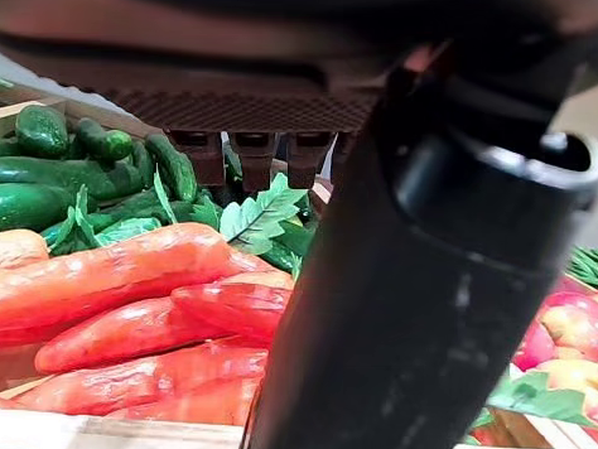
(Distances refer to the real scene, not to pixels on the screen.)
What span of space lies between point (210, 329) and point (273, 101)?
16.3 cm

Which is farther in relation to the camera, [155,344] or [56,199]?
[56,199]

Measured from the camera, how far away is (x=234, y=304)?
0.206 meters

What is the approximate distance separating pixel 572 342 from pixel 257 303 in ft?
0.803

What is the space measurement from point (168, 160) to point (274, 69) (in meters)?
0.436

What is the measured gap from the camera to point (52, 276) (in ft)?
0.576

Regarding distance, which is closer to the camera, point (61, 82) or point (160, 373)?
point (61, 82)

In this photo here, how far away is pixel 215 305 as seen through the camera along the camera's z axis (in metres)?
0.203

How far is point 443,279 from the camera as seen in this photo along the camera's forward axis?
55 mm

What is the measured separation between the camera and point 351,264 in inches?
2.40

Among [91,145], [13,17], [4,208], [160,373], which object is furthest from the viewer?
[91,145]

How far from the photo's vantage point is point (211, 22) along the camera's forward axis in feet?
0.156

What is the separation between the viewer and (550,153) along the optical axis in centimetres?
5.7

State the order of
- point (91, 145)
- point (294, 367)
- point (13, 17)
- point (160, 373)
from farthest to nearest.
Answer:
1. point (91, 145)
2. point (160, 373)
3. point (294, 367)
4. point (13, 17)

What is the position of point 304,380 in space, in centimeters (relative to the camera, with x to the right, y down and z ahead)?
(0.1, 2.9, 7.0)

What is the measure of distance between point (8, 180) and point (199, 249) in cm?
18.4

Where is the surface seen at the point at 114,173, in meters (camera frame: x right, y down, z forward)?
(-0.190, -0.052, 0.387)

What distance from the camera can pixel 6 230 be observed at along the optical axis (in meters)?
0.237

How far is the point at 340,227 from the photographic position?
0.063m

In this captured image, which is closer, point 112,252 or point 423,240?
point 423,240

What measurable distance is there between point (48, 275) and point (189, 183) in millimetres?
266

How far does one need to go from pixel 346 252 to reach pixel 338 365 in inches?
0.76

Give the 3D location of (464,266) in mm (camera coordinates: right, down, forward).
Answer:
(23, 6, 54)
